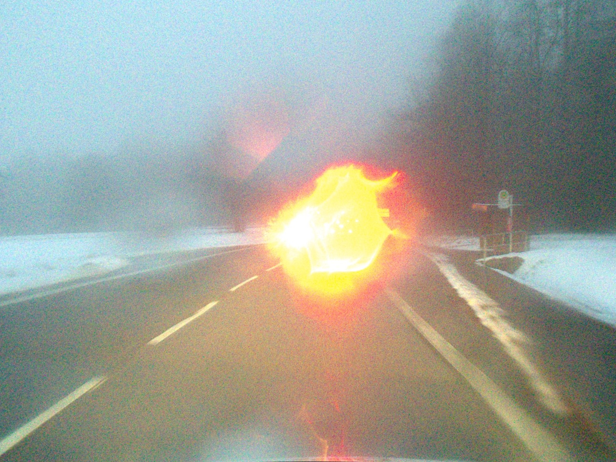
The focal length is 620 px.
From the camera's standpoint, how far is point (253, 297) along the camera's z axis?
41.7 ft

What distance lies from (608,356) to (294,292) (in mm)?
7871

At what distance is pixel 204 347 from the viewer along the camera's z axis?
24.9ft

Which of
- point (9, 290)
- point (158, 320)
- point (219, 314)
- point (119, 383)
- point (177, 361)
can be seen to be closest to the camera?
point (119, 383)

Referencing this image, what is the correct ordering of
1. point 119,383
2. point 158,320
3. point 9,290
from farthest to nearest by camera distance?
point 9,290, point 158,320, point 119,383

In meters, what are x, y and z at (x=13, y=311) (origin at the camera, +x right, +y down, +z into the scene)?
(-4.62, 1.20, 9.78)

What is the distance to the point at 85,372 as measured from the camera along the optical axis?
20.3 ft

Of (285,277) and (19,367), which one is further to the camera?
(285,277)

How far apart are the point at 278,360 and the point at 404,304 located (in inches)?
232

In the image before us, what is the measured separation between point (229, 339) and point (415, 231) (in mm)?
62023

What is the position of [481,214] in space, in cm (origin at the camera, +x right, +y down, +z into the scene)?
(966, -87, 3456)

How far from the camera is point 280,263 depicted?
23.6 m

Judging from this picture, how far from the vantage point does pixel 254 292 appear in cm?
1349

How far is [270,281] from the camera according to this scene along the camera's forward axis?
16050mm

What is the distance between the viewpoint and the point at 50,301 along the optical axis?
37.0 feet

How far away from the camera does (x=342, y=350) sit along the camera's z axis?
772 centimetres

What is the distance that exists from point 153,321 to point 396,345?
12.0ft

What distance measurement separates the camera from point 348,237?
142 feet

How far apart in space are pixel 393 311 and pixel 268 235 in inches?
1711

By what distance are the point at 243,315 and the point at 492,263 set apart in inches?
711

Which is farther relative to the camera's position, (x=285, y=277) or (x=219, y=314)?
(x=285, y=277)

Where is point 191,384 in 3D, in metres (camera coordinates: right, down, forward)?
(-1.13, 1.41, 6.01)
